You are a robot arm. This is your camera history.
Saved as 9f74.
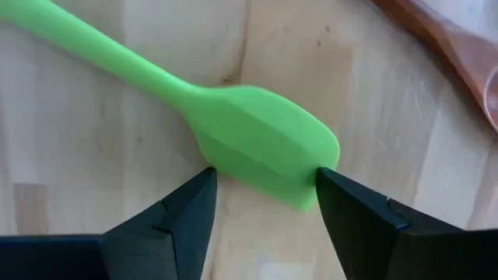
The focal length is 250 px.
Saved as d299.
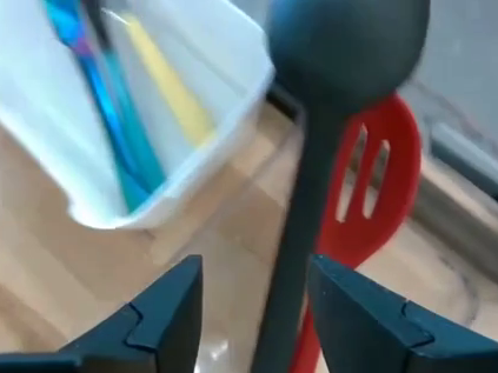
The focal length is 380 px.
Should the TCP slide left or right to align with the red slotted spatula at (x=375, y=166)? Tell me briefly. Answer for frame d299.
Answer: Looks like right.
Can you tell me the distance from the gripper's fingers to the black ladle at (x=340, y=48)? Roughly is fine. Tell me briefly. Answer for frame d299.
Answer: About 0.10 m straight-line.
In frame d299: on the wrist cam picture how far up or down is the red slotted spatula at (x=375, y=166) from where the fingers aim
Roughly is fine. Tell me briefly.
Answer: Nudge it 0.01 m up.
